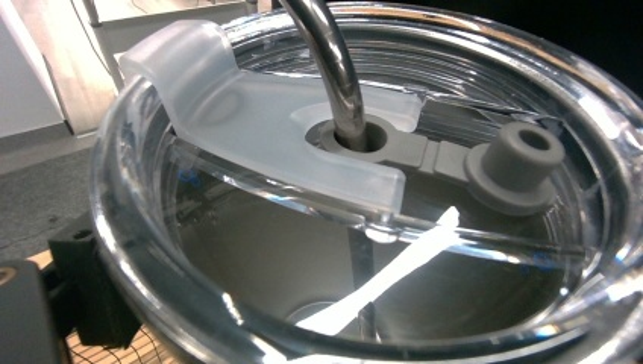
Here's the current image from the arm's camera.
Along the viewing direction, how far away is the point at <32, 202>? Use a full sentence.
The range from the camera to the point at <32, 202> is 1.17 meters.
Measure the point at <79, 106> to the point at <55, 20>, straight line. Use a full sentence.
Measured point to point, the point at <79, 106> and the point at <55, 20> are 0.53 meters apart.
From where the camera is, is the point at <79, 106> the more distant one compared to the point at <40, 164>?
Yes
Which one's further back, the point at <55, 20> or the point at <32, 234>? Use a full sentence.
In this photo, of the point at <55, 20> and the point at <32, 234>, the more distant one is the point at <55, 20>.
